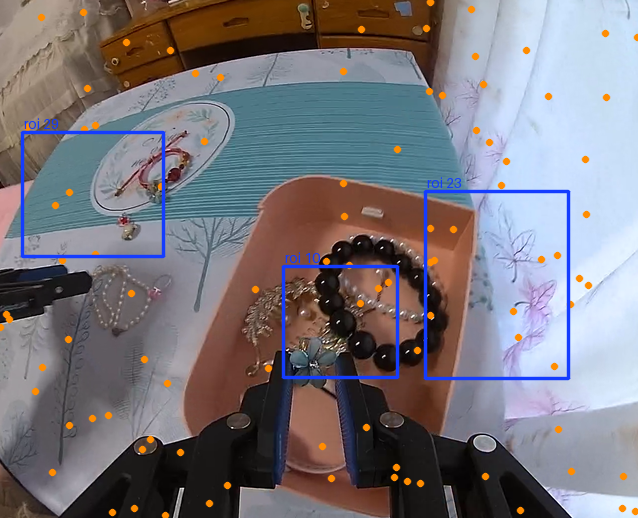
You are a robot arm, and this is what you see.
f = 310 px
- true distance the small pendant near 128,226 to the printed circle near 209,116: 7 in
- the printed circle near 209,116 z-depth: 13 in
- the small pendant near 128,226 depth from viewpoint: 10 in
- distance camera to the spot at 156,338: 8 in
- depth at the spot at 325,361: 5 in
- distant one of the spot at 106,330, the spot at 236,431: The spot at 106,330
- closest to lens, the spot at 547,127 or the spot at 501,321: The spot at 547,127
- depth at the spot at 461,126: 22 in
